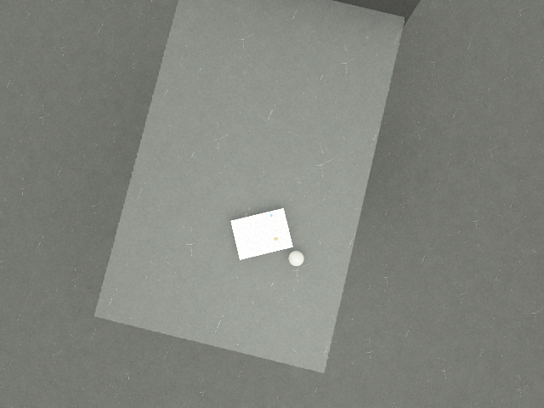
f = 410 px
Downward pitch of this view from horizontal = 86 deg
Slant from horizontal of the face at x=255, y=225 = 0 deg
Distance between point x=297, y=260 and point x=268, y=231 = 11 centimetres
